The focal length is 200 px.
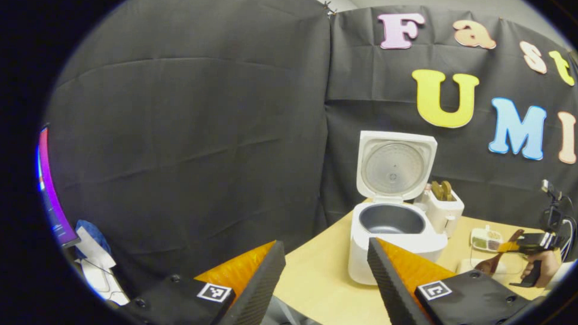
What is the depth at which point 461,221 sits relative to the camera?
599 millimetres

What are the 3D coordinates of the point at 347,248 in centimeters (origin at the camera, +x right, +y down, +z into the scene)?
(19.6, 35.1, 59.5)

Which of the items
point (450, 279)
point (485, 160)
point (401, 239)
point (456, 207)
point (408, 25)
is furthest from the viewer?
point (408, 25)

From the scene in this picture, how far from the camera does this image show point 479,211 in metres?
0.604

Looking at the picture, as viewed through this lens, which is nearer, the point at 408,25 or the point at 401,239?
the point at 401,239

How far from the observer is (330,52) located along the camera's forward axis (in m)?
1.113

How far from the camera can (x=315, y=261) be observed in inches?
21.28

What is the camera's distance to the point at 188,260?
0.663 meters

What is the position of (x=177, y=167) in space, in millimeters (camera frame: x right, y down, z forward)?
(-421, 22, 630)

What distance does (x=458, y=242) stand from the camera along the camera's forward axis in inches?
18.29

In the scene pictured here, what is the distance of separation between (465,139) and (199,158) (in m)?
1.225

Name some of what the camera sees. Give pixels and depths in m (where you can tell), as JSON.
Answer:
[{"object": "white rice cooker", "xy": [395, 230], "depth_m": 0.574}, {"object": "spoon", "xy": [497, 257]}]

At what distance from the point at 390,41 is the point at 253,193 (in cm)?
126.1

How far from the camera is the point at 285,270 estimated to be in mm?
508

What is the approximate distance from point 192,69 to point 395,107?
1.020m

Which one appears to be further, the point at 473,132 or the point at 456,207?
the point at 473,132

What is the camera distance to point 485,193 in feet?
1.882

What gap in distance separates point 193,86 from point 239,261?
72.6 cm
